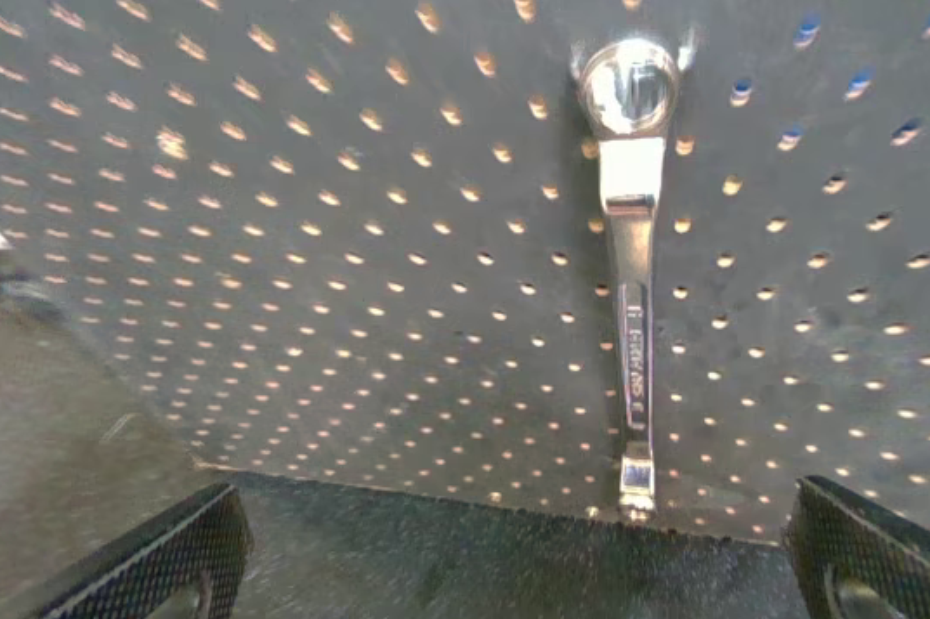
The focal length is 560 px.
[request] Must the jaws be moved left so they line up with the silver wrench at (630, 293)?
[reply] no
[request] Which way is the black pegboard at (307, 257) from the fingertips, left or right, and how far? (Unit: cm) A rough figure will do. Say it as you would aloud.
[reply] left eight centimetres
[request] In the direction the fingers point, how far is the black pegboard at (307, 257) ahead of the jaws? (Unit: cm) A rough figure will do. Say it as you would aloud.
[reply] thirteen centimetres
[request] How far ahead, along the approach direction, is the silver wrench at (630, 293) from the gripper fingers? (Unit: cm) A rough figure will do. Say it as you would aloud.
[reply] nine centimetres
